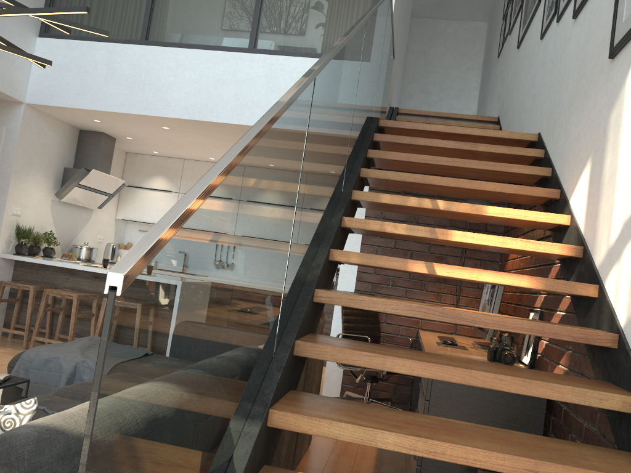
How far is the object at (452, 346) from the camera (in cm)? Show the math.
Opposite edges: (436, 343), (467, 348)
Real span ≈ 21.8 cm
Span in pixels = √((467 - 436)² + (348 - 343)²) = 31 px
Focal length ≈ 550 px
Distance = focal length · real span / span in pixels = 550 · 21.8 / 31 = 386.8 cm
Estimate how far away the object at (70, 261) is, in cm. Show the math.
Opposite edges: (57, 259), (80, 262)
Real span ≈ 24.4 cm
Span in pixels = √((80 - 57)² + (262 - 259)²) = 23 px
Distance = focal length · real span / span in pixels = 550 · 24.4 / 23 = 583.5 cm
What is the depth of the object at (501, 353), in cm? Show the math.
Opposite edges: (487, 356), (515, 356)
Real span ≈ 16.1 cm
Span in pixels = 515 - 487 = 28 px
Distance = focal length · real span / span in pixels = 550 · 16.1 / 28 = 316.2 cm
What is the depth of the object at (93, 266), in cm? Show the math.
Opposite edges: (78, 265), (112, 266)
Real span ≈ 34.0 cm
Span in pixels = √((112 - 78)² + (266 - 265)²) = 34 px
Distance = focal length · real span / span in pixels = 550 · 34.0 / 34 = 550.0 cm
